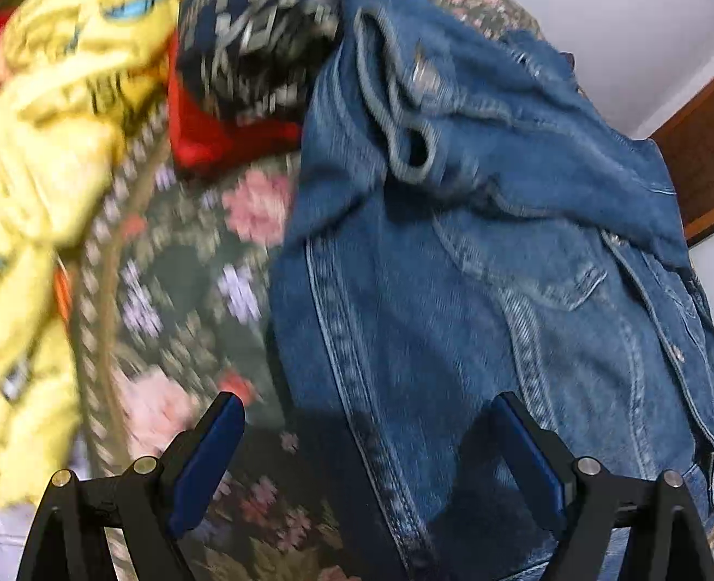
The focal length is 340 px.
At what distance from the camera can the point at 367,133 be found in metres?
0.142

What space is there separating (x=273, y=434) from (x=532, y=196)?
0.186m

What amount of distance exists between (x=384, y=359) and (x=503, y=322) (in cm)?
5.2

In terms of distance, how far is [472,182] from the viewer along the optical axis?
15.0 cm

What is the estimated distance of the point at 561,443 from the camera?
2.94 inches

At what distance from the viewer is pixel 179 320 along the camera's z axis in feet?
0.512

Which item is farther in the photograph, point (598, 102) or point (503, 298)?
point (598, 102)

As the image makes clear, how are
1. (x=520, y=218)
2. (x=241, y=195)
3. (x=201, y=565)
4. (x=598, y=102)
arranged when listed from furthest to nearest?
(x=598, y=102), (x=241, y=195), (x=520, y=218), (x=201, y=565)

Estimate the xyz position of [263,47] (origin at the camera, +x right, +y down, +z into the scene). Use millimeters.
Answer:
(-48, -124, 134)

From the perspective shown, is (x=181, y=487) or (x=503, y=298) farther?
(x=503, y=298)

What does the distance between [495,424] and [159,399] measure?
15.8 cm

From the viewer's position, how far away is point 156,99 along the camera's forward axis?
21.4 centimetres

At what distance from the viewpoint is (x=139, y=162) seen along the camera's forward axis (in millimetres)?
197

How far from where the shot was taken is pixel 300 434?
149mm

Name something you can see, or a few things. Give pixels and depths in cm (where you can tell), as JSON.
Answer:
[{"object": "floral bedspread", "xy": [191, 281], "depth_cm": 16.2}, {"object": "blue denim jacket", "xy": [474, 281], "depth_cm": 14.0}, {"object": "red cloth", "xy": [213, 133], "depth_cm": 17.5}, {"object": "yellow printed garment", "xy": [12, 199]}]

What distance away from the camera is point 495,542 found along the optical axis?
8.9 cm

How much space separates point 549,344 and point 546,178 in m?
0.108

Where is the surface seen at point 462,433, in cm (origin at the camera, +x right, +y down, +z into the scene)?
(3.8, 5.1, 10.9)
